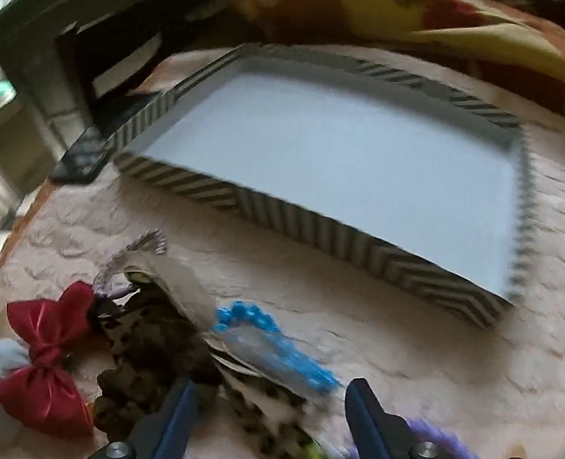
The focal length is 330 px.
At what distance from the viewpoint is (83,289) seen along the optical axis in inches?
7.40

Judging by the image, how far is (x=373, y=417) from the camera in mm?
81

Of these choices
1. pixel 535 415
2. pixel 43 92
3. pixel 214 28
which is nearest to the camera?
pixel 535 415

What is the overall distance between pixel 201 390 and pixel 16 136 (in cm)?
207.5

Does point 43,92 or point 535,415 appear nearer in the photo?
point 535,415

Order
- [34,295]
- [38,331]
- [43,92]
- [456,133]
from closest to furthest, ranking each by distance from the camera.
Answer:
[38,331] → [34,295] → [456,133] → [43,92]

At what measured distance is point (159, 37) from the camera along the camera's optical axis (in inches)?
22.24

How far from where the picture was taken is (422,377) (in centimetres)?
15.3

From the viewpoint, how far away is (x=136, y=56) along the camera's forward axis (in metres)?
0.505

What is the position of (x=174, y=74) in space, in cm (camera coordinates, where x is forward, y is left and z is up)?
(39.0, 13.8, 21.6)

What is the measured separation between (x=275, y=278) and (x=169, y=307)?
6.7 cm

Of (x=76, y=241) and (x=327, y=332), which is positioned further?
(x=76, y=241)

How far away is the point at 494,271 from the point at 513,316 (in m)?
0.033

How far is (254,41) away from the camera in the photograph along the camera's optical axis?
48.6 centimetres

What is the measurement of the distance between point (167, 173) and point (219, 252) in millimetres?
72

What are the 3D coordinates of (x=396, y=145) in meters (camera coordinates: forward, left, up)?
(0.267, -0.097, 0.076)

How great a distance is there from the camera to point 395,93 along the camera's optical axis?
31.0 centimetres

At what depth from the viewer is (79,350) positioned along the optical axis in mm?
175

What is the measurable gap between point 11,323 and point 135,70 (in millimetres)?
519

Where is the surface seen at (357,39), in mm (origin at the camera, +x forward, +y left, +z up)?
(360, -95, 248)

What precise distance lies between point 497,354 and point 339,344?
0.329 ft

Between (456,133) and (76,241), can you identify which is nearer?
(76,241)

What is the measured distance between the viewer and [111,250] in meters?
0.225
